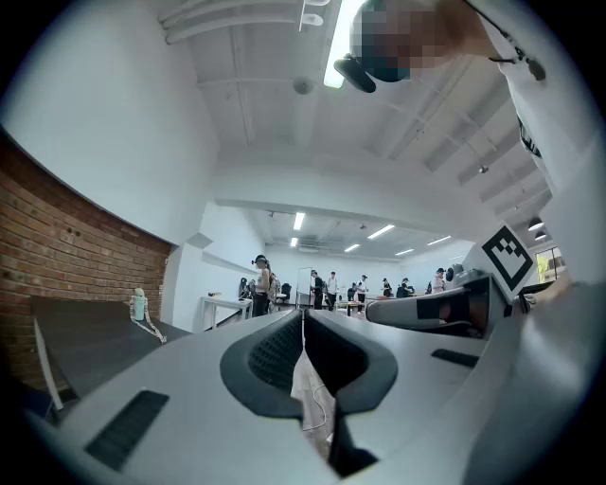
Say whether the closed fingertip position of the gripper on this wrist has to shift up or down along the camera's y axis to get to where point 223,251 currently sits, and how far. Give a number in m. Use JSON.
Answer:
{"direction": "down", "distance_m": 0.211}

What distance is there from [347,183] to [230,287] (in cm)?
387.7

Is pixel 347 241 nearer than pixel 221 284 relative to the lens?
No

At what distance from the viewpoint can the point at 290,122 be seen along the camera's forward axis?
1978 millimetres

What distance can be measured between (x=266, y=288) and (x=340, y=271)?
3642 millimetres

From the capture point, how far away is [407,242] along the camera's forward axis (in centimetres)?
515.2

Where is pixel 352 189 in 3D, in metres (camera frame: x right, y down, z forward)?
(0.787, -0.784, 2.150)

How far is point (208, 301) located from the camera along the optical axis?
2.284 m

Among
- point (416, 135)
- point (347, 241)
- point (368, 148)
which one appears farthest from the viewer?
point (347, 241)

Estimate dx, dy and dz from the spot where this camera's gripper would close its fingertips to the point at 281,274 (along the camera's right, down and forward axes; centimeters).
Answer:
(-88.2, 138.0, 565.5)

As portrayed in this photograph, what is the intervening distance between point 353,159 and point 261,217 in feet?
11.333

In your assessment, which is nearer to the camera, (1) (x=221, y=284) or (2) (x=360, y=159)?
(2) (x=360, y=159)

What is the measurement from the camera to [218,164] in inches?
80.58

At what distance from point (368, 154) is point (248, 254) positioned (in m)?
4.394

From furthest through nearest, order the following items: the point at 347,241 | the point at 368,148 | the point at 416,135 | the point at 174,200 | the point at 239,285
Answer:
the point at 347,241 → the point at 239,285 → the point at 368,148 → the point at 416,135 → the point at 174,200

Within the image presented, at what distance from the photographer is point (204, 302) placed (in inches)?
90.73

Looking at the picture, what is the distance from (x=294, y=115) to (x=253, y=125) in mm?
724

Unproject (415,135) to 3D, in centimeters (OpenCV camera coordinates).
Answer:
(190.2, -175.8, 175.7)

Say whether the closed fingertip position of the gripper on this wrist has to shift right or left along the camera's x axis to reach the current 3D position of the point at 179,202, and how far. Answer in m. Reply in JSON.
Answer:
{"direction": "left", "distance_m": 1.514}

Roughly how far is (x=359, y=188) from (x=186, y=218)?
2572 millimetres

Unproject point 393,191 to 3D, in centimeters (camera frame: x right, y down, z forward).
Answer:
(160.6, -84.6, 225.1)

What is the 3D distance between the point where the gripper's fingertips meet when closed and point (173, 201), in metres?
1.989

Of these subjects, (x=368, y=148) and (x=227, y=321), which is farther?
(x=227, y=321)

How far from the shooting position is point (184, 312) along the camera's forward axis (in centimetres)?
150.3

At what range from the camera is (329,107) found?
1.736 m

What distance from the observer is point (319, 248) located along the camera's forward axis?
5.734 meters

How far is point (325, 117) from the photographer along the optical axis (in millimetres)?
1922
